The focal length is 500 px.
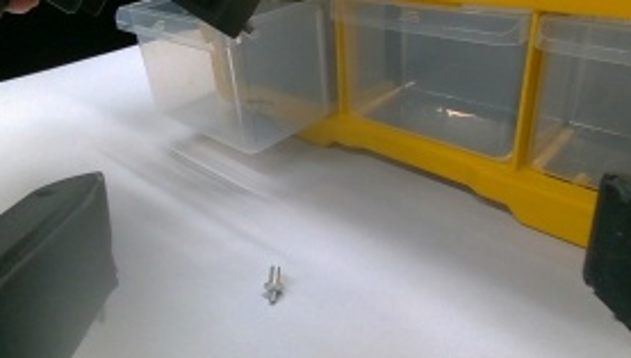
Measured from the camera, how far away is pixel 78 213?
0.08m

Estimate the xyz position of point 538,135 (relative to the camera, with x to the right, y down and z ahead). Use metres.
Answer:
(0.113, -0.022, 0.252)

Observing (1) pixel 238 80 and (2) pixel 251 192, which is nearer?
(1) pixel 238 80

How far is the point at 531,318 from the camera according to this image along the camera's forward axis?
210mm

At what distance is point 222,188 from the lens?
31.3 cm

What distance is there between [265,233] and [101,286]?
0.610 feet

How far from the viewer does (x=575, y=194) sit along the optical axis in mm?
240

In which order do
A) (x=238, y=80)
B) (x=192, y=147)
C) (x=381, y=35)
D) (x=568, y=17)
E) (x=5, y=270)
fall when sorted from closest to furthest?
(x=5, y=270) < (x=568, y=17) < (x=238, y=80) < (x=381, y=35) < (x=192, y=147)

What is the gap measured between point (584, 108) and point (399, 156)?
0.11m

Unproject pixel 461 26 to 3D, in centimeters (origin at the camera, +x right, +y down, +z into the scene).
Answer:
(7.0, -7.4, 23.8)

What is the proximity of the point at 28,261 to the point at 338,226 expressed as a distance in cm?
21.3

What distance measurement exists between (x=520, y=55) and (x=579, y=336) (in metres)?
0.13

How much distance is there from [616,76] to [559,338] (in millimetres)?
117

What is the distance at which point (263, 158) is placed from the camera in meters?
0.34

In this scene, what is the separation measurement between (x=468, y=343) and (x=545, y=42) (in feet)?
0.43

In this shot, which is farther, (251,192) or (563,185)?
(251,192)

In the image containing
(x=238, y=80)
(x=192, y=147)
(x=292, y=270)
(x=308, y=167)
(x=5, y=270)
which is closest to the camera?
(x=5, y=270)

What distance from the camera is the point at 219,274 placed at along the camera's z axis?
24.4cm

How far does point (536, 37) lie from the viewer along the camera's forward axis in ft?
0.71

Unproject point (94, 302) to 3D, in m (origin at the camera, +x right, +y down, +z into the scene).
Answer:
(-0.037, 0.021, 0.083)

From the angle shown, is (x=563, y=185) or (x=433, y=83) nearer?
(x=563, y=185)

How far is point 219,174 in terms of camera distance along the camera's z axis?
32.8cm

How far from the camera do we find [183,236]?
0.27 meters
